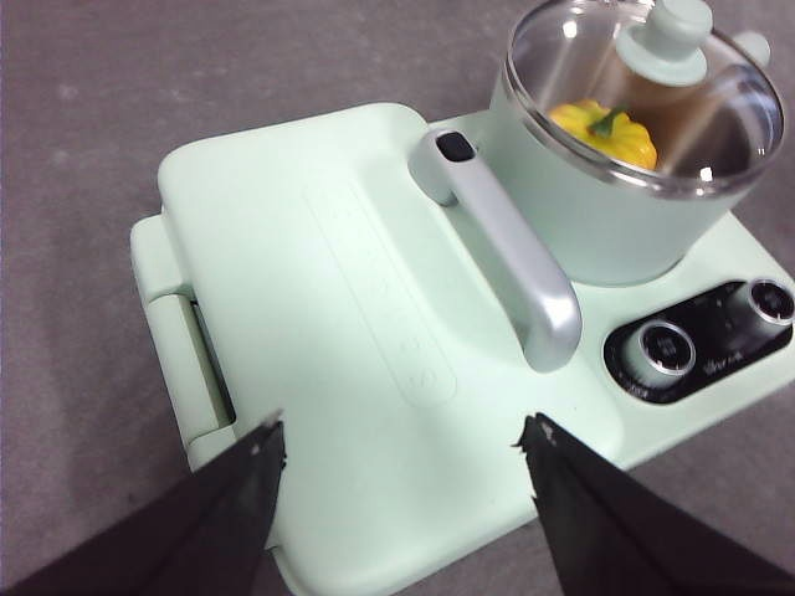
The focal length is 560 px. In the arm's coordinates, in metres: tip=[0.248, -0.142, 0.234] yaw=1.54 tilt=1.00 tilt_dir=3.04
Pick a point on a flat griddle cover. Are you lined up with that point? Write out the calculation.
Flat griddle cover: at (337, 312)
Spot straight below the gripper: (379, 561)
Gap right in the picture ~ -0.024 m
Gap up in the picture ~ 0.110 m
Picture right, in the arm's axes = (cos(yaw), sin(yaw)) = (cos(1.54), sin(1.54)) = (0.031, 1.000)
Picture up, in the arm's axes = (-sin(yaw), cos(yaw)) = (-1.000, 0.031)
Move = gap right * picture right + gap up * picture up = -0.024 * (0.031, 1.000) + 0.110 * (-1.000, 0.031) = (-0.111, -0.021) m
Target = tip + move = (0.248, -0.142) + (-0.111, -0.021) = (0.137, -0.163) m
Distance to move = sqrt((-0.111)**2 + (-0.021)**2) = 0.113 m
Lined up (within 0.02 m)? 0.113 >= 0.02, so no
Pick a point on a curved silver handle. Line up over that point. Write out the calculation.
Curved silver handle: at (508, 261)
Spot straight below the gripper: (379, 561)
Gap right in the picture ~ 0.054 m
Gap up in the picture ~ 0.121 m
Picture right, in the arm's axes = (cos(yaw), sin(yaw)) = (cos(1.54), sin(1.54)) = (0.031, 1.000)
Picture up, in the arm's axes = (-sin(yaw), cos(yaw)) = (-1.000, 0.031)
Move = gap right * picture right + gap up * picture up = 0.054 * (0.031, 1.000) + 0.121 * (-1.000, 0.031) = (-0.119, 0.058) m
Target = tip + move = (0.248, -0.142) + (-0.119, 0.058) = (0.129, -0.084) m
Distance to move = sqrt((-0.119)**2 + 0.058**2) = 0.132 m
Lined up before the move (within 0.02 m)? 0.132 >= 0.02, so no
